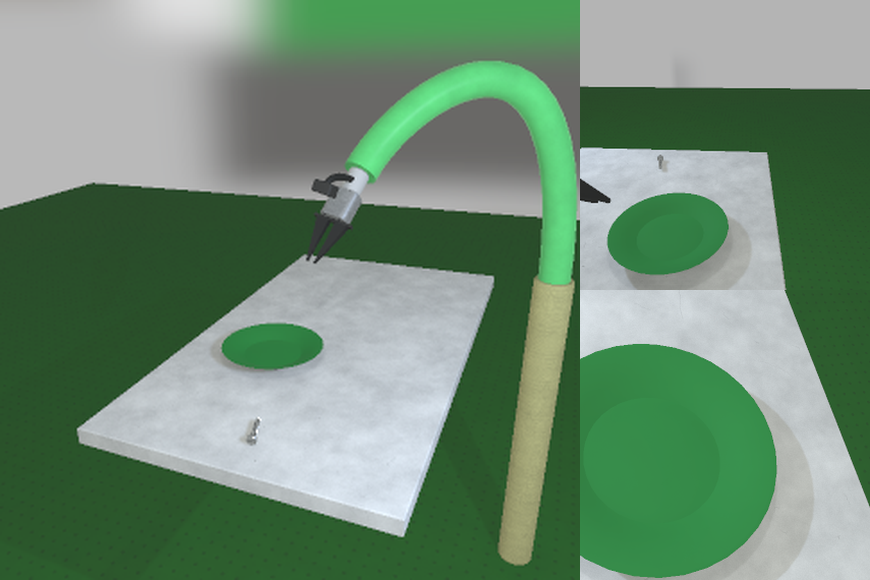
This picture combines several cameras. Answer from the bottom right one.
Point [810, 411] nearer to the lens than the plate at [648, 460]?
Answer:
no
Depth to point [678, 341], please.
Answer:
The range from the camera to point [678, 341] is 37.1 centimeters.
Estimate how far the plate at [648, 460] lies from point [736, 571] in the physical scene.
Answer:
As the crow flies, point [736, 571] to the plate at [648, 460] is 10.9 centimeters.
